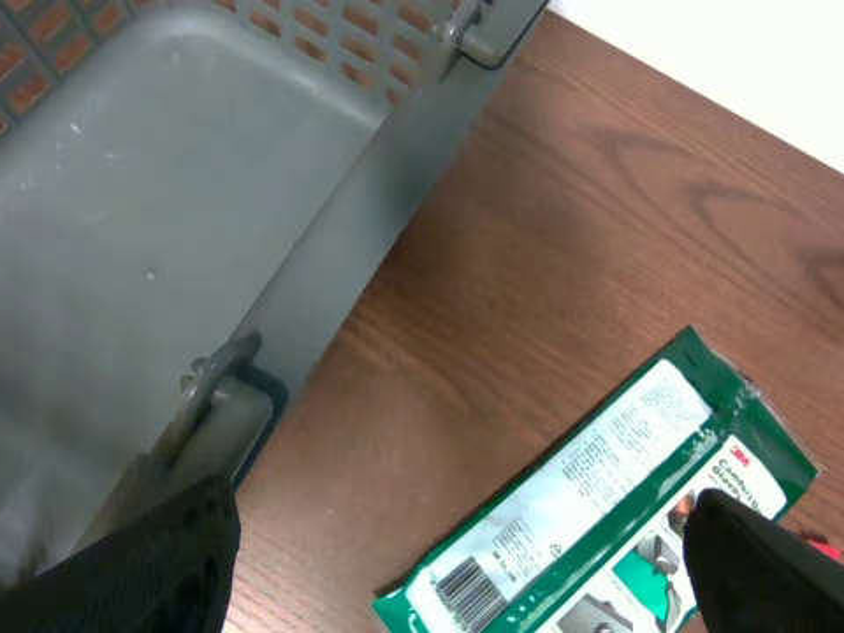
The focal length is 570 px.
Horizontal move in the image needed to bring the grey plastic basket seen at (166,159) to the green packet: right.
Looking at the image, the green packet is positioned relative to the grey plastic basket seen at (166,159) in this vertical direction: down.
